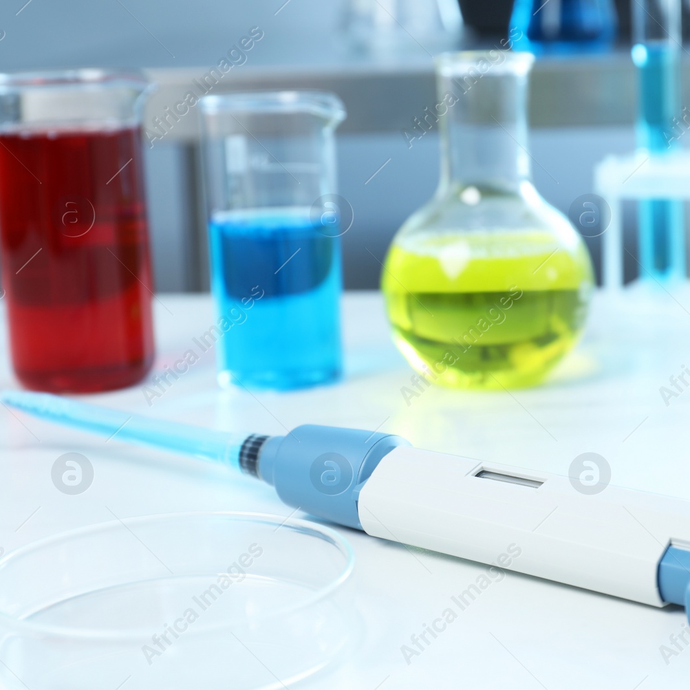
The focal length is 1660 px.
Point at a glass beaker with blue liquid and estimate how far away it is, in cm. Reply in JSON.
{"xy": [274, 236], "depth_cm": 58.5}
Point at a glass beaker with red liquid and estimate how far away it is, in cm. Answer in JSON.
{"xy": [72, 227], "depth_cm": 58.5}
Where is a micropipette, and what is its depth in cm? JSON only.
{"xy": [516, 515], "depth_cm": 42.9}
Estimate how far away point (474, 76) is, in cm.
57.9
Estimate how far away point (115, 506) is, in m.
0.483
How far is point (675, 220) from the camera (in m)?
0.682
